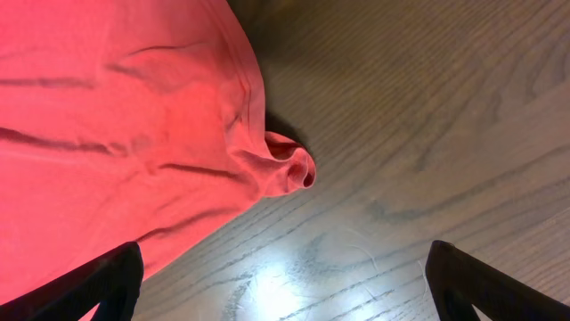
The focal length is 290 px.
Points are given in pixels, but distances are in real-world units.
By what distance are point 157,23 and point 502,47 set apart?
0.948 feet

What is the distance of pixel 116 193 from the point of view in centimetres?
25.3

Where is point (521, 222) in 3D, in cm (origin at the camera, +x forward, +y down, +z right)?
(25.0, 5.5, 20.9)

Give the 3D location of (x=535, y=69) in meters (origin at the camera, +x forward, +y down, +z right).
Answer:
(0.240, -0.076, 0.212)

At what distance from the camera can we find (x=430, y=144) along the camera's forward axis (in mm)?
246

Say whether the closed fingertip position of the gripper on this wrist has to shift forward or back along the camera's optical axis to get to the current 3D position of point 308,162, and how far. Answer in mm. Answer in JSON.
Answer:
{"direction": "forward", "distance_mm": 153}

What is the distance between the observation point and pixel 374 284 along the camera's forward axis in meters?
0.257

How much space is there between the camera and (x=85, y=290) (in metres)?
0.070

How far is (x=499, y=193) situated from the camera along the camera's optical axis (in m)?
0.248

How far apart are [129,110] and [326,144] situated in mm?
171

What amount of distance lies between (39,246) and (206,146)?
18.0 cm

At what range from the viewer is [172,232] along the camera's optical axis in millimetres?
255

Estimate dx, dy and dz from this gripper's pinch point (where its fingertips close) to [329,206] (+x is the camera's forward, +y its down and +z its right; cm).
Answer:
(15.7, 0.6, 4.2)

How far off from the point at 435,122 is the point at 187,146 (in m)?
0.212

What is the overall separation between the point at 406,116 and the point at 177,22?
207 mm

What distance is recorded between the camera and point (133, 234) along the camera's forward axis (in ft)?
0.841

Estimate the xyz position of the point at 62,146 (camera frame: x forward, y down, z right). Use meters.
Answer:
(0.250, -0.011, -0.192)

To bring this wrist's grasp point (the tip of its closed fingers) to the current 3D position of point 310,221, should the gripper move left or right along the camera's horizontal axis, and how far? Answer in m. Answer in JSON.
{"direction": "right", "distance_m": 0.025}

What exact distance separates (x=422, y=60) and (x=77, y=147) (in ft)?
1.001

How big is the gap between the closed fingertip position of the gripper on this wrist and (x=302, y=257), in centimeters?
17.0

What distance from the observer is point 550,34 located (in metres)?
0.238

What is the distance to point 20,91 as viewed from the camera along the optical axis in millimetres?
247
